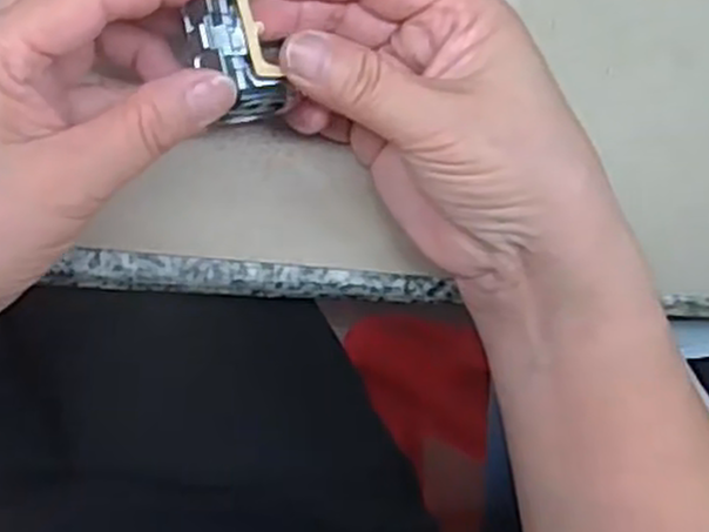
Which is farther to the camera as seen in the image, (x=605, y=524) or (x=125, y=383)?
(x=125, y=383)

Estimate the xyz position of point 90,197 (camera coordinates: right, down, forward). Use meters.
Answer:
(-0.071, -0.018, 0.230)

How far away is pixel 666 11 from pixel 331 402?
0.227m

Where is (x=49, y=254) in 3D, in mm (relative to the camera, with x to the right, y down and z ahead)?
(-82, -3, 231)

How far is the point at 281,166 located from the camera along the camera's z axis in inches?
12.42

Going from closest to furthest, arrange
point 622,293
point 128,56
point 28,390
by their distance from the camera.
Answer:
point 128,56, point 622,293, point 28,390

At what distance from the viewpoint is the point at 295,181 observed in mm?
317

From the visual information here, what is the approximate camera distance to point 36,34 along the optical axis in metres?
0.218

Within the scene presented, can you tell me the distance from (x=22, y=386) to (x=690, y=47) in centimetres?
32.1

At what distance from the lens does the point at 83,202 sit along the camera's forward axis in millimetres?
229

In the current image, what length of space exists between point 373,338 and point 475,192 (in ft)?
1.006

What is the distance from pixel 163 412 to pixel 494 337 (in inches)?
6.79

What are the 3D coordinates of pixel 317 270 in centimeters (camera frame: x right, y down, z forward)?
(-1.5, 0.1, 32.3)

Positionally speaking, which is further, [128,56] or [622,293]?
[622,293]

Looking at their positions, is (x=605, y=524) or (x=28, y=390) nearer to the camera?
(x=605, y=524)

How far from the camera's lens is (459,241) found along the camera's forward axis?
29.7 centimetres

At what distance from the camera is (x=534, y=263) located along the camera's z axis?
29.4 centimetres

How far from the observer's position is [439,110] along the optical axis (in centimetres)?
26.9

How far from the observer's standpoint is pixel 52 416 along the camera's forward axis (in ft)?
1.341

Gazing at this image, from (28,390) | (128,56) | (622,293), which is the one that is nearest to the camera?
(128,56)

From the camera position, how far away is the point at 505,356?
0.322 meters

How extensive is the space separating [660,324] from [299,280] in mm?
115

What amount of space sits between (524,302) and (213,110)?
12.2cm
